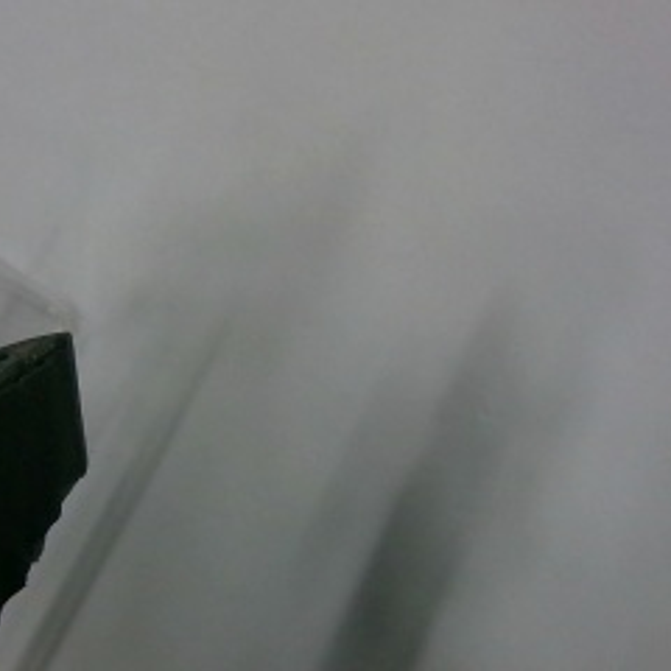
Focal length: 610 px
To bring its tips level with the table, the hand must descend 6 cm.
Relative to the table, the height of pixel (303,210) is 0 cm.
